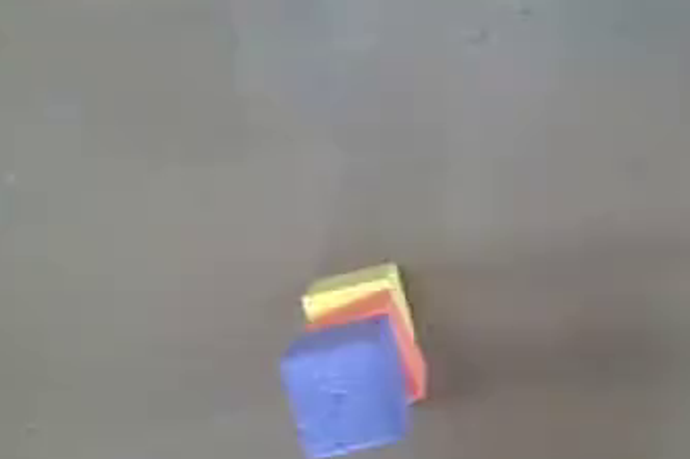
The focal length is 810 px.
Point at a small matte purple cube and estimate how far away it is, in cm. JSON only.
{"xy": [341, 370], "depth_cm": 42.5}
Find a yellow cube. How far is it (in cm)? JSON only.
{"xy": [333, 291], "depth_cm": 55.1}
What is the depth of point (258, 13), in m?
0.576
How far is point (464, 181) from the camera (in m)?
0.591
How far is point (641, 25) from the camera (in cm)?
56.9
